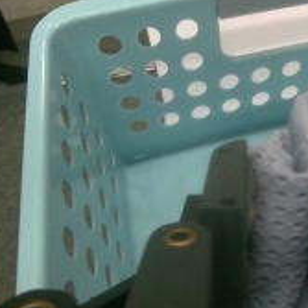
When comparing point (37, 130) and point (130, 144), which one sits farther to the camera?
point (130, 144)

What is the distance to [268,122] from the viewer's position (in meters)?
0.204

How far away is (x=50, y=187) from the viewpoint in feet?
0.388

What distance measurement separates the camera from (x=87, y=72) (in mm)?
168

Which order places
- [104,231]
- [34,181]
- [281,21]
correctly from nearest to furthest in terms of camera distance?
[34,181], [104,231], [281,21]

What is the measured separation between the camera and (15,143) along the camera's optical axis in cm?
117.0

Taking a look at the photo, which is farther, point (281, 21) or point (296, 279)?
point (281, 21)

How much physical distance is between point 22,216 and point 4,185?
105.0 centimetres

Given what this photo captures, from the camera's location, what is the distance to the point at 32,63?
0.471 feet

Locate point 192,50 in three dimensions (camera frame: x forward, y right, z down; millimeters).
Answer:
(168, 16, -43)

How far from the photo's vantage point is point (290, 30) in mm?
242

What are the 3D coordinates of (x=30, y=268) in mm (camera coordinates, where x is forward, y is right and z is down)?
(102, -28, 27)

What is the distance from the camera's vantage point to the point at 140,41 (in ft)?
0.536

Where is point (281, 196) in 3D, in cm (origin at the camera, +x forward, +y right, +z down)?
(8.5, 2.8, 0.9)

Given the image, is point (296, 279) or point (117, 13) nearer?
point (296, 279)

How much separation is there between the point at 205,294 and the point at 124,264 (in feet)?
0.381

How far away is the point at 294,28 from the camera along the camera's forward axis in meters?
0.243

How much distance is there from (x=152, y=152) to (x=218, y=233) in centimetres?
13.4

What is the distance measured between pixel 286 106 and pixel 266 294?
12.9cm

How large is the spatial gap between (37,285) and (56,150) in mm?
47

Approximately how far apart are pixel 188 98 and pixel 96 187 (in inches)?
2.36

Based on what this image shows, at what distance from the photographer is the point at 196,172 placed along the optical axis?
201 mm

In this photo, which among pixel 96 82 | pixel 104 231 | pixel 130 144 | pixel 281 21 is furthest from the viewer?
pixel 281 21
